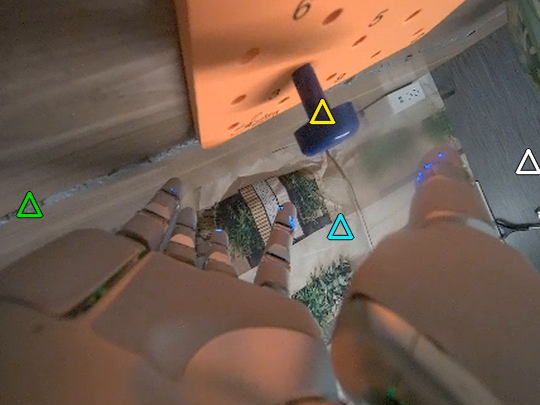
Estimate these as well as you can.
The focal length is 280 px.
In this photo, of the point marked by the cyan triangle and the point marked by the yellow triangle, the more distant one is the point marked by the cyan triangle.
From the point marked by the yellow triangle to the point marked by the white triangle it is 191.7cm.
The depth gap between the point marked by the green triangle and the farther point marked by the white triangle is 139.9cm.
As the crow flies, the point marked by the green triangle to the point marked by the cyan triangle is 52.2cm.
